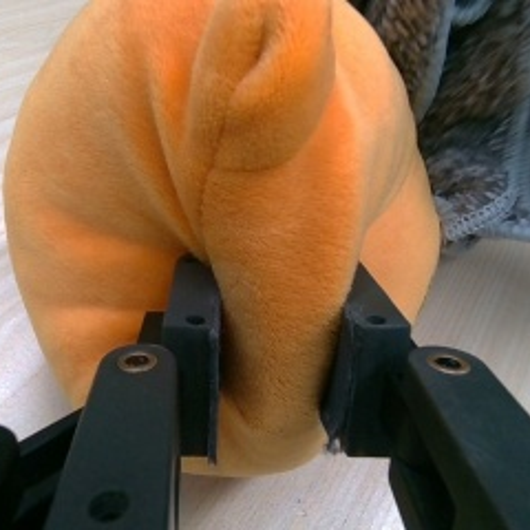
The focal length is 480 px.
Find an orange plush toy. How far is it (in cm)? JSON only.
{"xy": [215, 140], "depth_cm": 7.3}
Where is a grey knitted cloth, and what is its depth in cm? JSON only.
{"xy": [478, 49], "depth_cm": 13.5}
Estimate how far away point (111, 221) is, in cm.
9.3
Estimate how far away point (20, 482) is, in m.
0.061
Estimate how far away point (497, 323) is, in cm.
20.9
